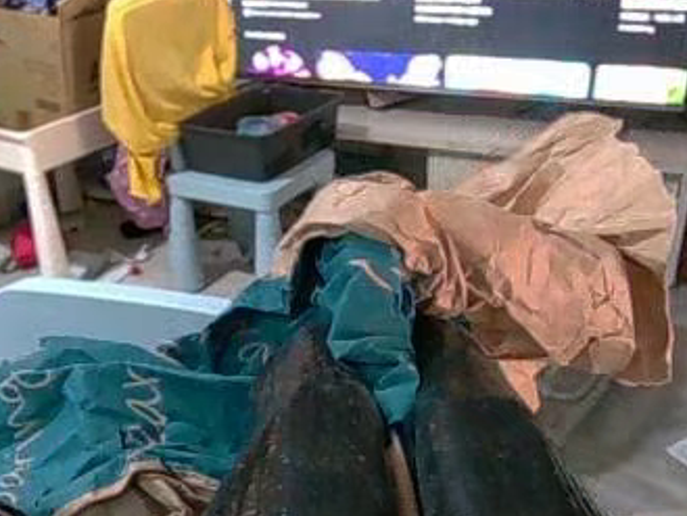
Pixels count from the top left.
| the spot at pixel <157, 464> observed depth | 10 centimeters |
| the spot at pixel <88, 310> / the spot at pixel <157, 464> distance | 54 centimeters |
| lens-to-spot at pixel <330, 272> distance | 10 centimeters |
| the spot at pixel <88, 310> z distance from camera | 62 centimeters |
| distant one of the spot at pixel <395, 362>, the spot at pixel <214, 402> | The spot at pixel <214, 402> |
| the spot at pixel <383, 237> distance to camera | 10 centimeters |
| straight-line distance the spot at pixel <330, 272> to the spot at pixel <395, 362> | 2 centimeters |
